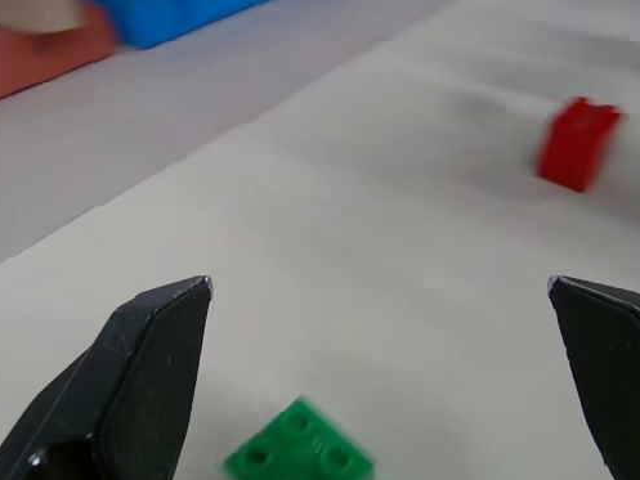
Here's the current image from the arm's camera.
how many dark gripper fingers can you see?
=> there are two dark gripper fingers, one on each side.
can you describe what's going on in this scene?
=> a gripper with two dark fingers is open above a pale surface. a green toy brick sits near the bottom between the fingers, and a red one is further off at the upper right. there are also blurry blue and reddish-orange things in the top left corner.
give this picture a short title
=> toy bricks on a white surface
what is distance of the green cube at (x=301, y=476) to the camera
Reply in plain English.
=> The z-distance from the camera to the green cube at (x=301, y=476) is 5.2 inches.
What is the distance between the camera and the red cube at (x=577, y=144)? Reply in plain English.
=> The range from the camera to the red cube at (x=577, y=144) is 10.4 inches.
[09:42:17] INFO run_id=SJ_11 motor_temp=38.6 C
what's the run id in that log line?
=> the run id is SJ_11.
